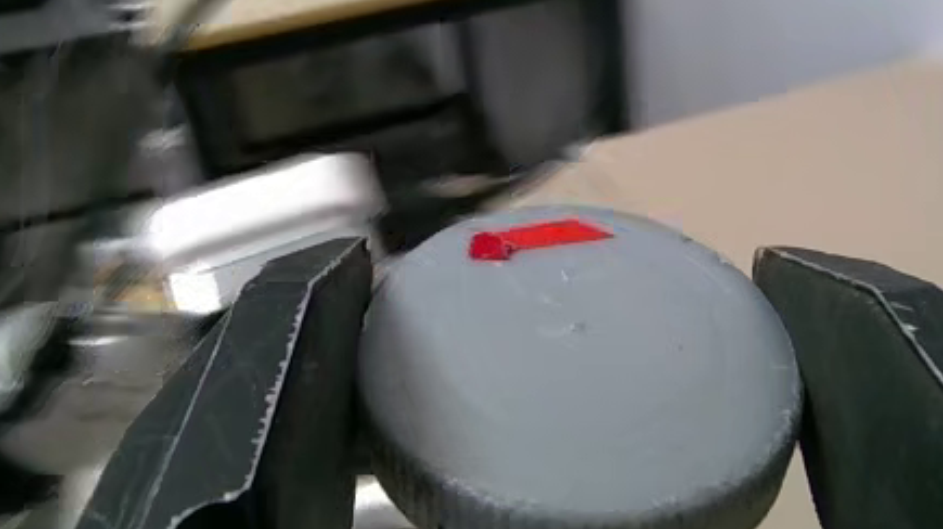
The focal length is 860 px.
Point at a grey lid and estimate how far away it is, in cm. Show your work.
Location: (579, 408)
Edges: (360, 395), (801, 395)
Span in the image = 801 − 360 = 441 px
Real span ≈ 4.3 cm
Depth = focal length × real span / span in the image = 860 × 4.3 / 441 = 8.4 cm
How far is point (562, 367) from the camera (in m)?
0.086
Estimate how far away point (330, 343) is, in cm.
8.2
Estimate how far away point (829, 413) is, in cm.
8.4
